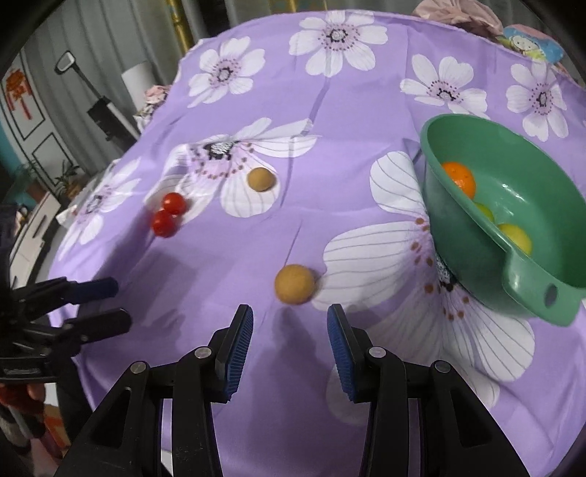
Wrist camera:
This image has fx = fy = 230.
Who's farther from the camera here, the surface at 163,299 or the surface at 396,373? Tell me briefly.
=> The surface at 163,299 lies farther out.
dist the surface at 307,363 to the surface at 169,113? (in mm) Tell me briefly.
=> Just about 707 millimeters.
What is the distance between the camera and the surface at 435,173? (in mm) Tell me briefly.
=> It's 108 millimeters away.
